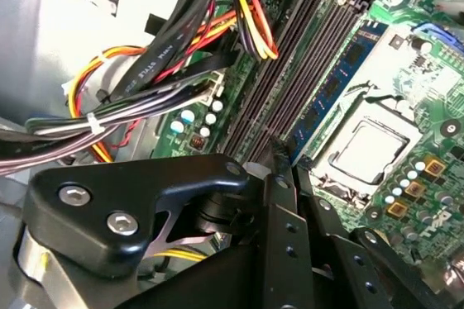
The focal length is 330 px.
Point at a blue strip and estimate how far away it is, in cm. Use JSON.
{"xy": [365, 39], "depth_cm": 14.2}
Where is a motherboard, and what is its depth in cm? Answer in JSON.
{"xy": [394, 97], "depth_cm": 18.7}
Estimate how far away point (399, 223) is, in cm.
23.7
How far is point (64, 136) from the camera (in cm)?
13.2
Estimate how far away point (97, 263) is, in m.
0.07
